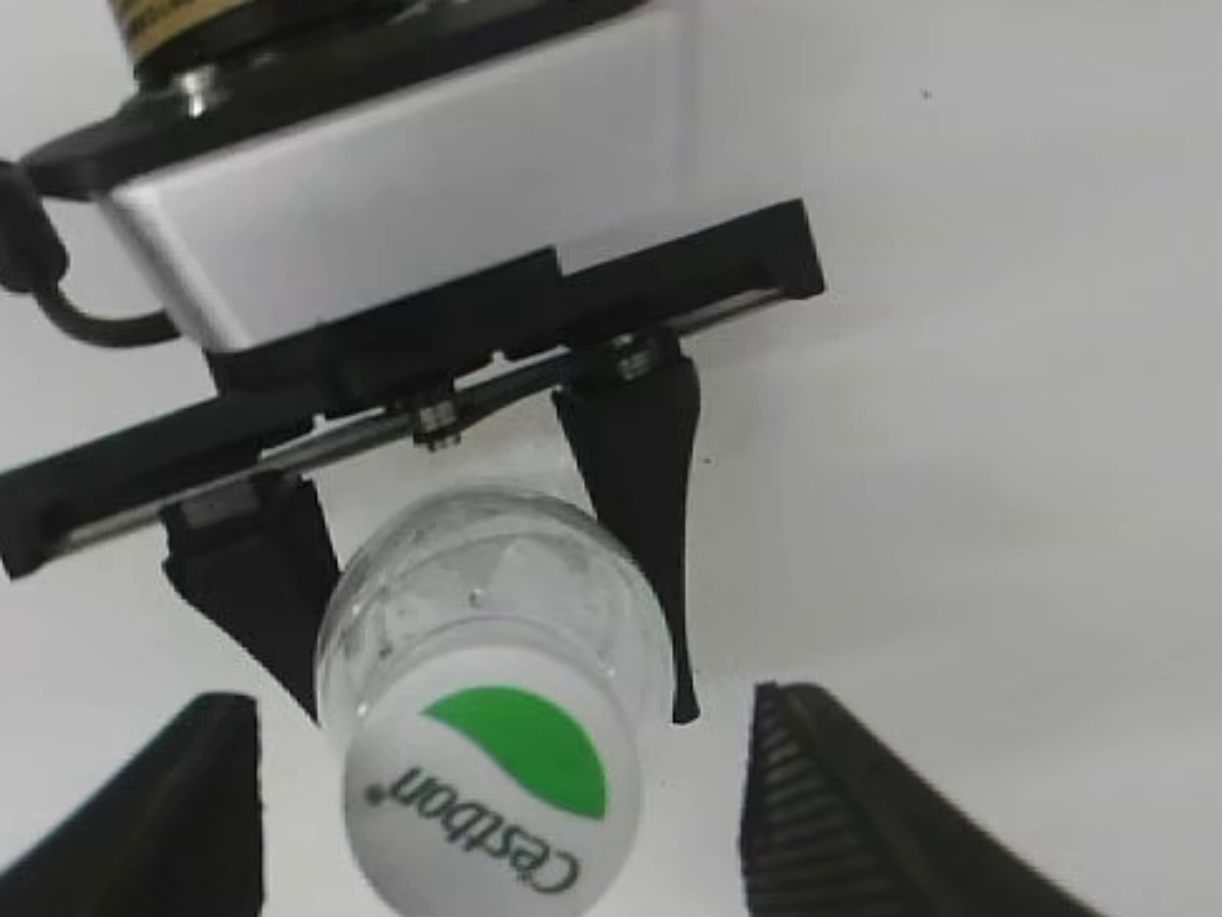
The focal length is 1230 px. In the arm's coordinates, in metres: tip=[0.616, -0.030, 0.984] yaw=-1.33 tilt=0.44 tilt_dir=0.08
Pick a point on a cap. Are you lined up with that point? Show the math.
Cap: pixel (492, 809)
Going straight down, the gripper lands at: (503, 765)
Gap right in the picture ≈ -0.001 m
Gap up in the picture ≈ -0.005 m
Picture right, in the arm's axes = (cos(yaw), sin(yaw)) = (cos(-1.33), sin(-1.33)) = (0.238, -0.971)
Picture up, in the arm's axes = (-sin(yaw), cos(yaw)) = (0.971, 0.238)
Move = gap right × picture right + gap up × picture up = -0.001 × (0.238, -0.971) + (-0.005) × (0.971, 0.238) = (-0.005, 0.000) m
Goal = tip + move = (0.616, -0.030) + (-0.005, 0.000) = (0.611, -0.030) m
Distance to move = √((-0.005)² + 0.000²) = 0.005 m
Lined up (within 0.02 m)? 0.005 < 0.02, so yes
